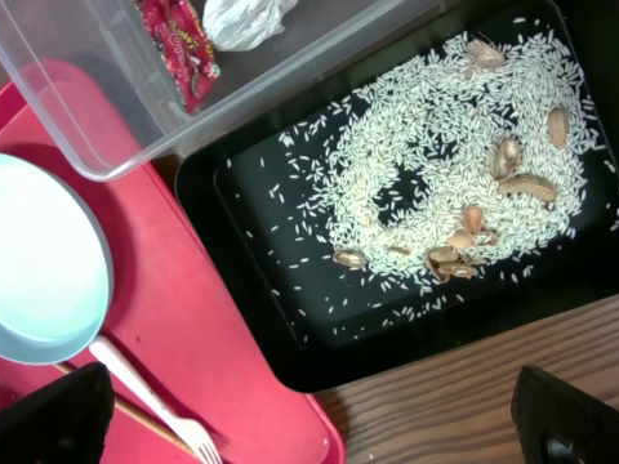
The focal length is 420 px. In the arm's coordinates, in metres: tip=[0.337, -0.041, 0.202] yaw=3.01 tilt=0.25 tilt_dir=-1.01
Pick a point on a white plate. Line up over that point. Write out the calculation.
White plate: at (13, 250)
Where the gripper would land: (362, 213)
Error right in the picture ≈ -0.300 m
Error up in the picture ≈ -0.046 m
Picture right, in the arm's axes = (cos(yaw), sin(yaw)) = (cos(3.01), sin(3.01)) = (-0.991, 0.131)
Picture up, in the arm's axes = (-sin(yaw), cos(yaw)) = (-0.131, -0.991)
Move = error right × picture right + error up × picture up = -0.300 × (-0.991, 0.131) + (-0.046) × (-0.131, -0.991) = (0.303, 0.006) m
Target = tip + move = (0.337, -0.041) + (0.303, 0.006) = (0.640, -0.035) m
Length of the move = √(0.303² + 0.006²) = 0.303 m
Already lined up (within 0.02 m)? 0.303 ≥ 0.02, so no
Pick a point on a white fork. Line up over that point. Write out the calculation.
White fork: at (185, 427)
Where the gripper would land: (362, 213)
Error right in the picture ≈ -0.149 m
Error up in the picture ≈ -0.199 m
Picture right, in the arm's axes = (cos(yaw), sin(yaw)) = (cos(3.01), sin(3.01)) = (-0.991, 0.131)
Picture up, in the arm's axes = (-sin(yaw), cos(yaw)) = (-0.131, -0.991)
Move = error right × picture right + error up × picture up = -0.149 × (-0.991, 0.131) + (-0.199) × (-0.131, -0.991) = (0.174, 0.178) m
Target = tip + move = (0.337, -0.041) + (0.174, 0.178) = (0.511, 0.137) m
Length of the move = √(0.174² + 0.178²) = 0.249 m
Already lined up (within 0.02 m)? 0.249 ≥ 0.02, so no
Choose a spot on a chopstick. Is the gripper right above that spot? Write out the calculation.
Chopstick: at (128, 407)
Where the gripper would land: (362, 213)
Error right in the picture ≈ -0.203 m
Error up in the picture ≈ -0.187 m
Picture right, in the arm's axes = (cos(yaw), sin(yaw)) = (cos(3.01), sin(3.01)) = (-0.991, 0.131)
Picture up, in the arm's axes = (-sin(yaw), cos(yaw)) = (-0.131, -0.991)
Move = error right × picture right + error up × picture up = -0.203 × (-0.991, 0.131) + (-0.187) × (-0.131, -0.991) = (0.226, 0.159) m
Target = tip + move = (0.337, -0.041) + (0.226, 0.159) = (0.563, 0.118) m
Length of the move = √(0.226² + 0.159²) = 0.276 m
Lined up (within 0.02 m)? 0.276 ≥ 0.02, so no
